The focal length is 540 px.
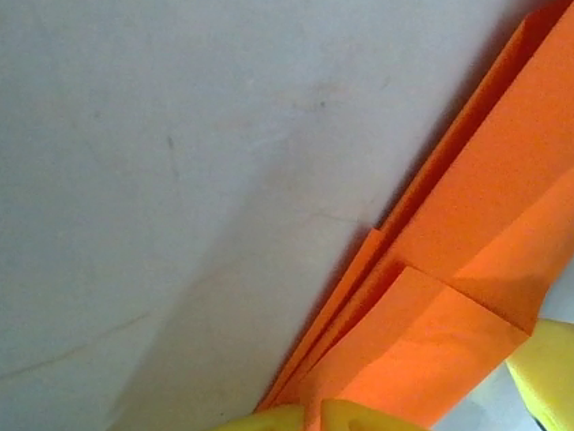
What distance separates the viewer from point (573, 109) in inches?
4.17

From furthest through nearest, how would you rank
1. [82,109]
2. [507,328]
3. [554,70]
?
[507,328] > [554,70] > [82,109]

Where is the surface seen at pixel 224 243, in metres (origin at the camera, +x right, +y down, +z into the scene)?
(-0.007, 0.003, 0.064)

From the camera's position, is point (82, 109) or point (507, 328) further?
point (507, 328)

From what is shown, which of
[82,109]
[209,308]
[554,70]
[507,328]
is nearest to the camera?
[82,109]

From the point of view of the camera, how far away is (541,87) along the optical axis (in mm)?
96

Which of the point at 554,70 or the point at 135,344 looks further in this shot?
the point at 554,70

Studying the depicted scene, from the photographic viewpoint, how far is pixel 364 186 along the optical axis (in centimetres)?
7.8

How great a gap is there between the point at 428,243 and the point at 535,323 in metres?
0.079

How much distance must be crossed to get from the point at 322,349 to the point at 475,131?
45mm

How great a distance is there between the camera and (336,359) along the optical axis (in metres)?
0.092

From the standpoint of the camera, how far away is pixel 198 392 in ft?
0.239

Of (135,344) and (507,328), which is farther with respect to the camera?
(507,328)

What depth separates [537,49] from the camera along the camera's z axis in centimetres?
9.0

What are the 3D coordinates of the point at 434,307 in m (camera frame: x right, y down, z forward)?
(0.030, 0.019, 0.108)

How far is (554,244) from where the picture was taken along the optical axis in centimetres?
13.4

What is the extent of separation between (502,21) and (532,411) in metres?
0.131

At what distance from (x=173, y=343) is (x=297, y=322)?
0.023m

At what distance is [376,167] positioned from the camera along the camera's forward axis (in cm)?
7.8

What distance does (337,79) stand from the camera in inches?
2.54

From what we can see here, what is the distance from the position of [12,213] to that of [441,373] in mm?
107

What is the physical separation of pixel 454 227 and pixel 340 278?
0.028m

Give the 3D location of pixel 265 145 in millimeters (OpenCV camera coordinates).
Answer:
(-2, -8, 61)
